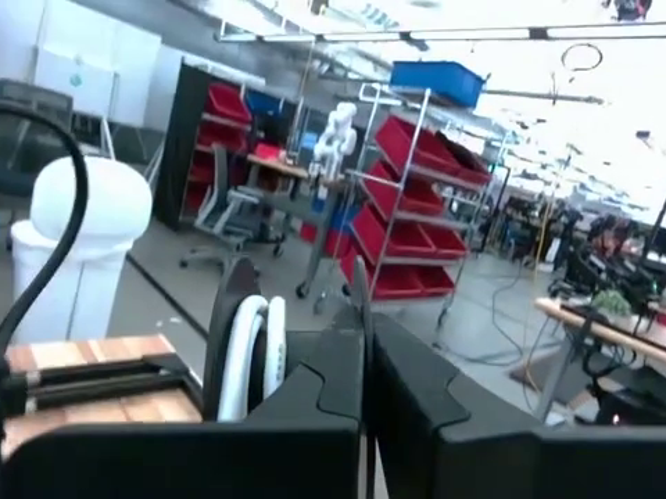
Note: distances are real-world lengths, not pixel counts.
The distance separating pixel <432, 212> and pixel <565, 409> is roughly 5.1 ft.
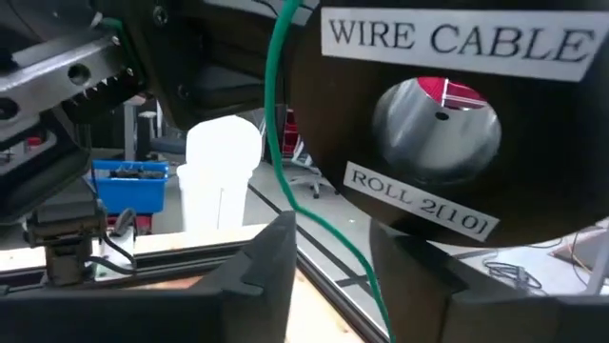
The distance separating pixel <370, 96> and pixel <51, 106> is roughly 0.3 ft.
